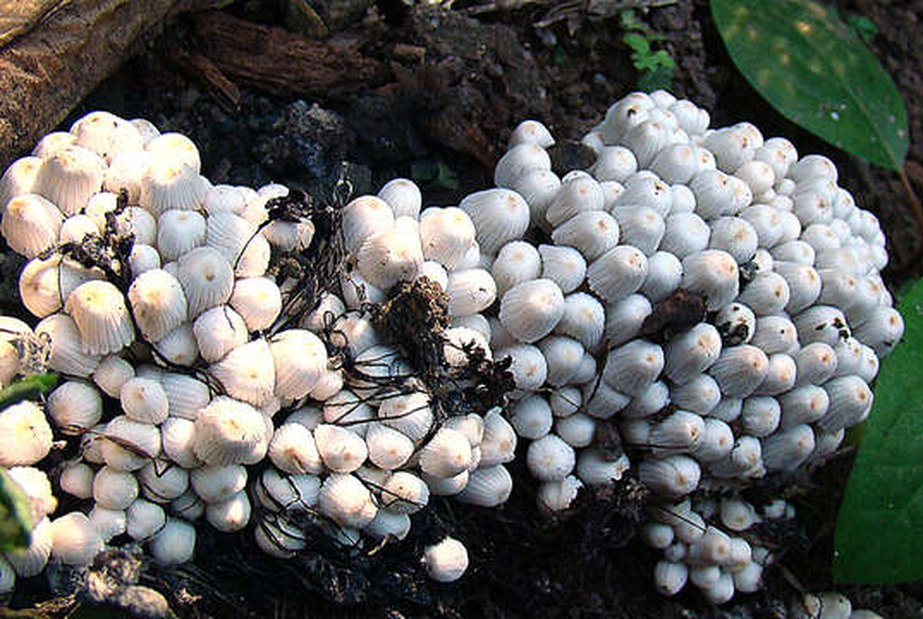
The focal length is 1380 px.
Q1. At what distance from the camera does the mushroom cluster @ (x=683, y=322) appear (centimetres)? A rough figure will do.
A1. Maybe 23cm.

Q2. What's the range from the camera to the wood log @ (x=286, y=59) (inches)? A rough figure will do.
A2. 10in, roughly.

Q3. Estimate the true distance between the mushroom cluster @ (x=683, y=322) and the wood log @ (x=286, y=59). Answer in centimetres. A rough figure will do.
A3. Looks like 9cm.

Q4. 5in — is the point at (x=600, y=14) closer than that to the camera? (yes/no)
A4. no

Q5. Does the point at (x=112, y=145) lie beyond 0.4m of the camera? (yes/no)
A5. no

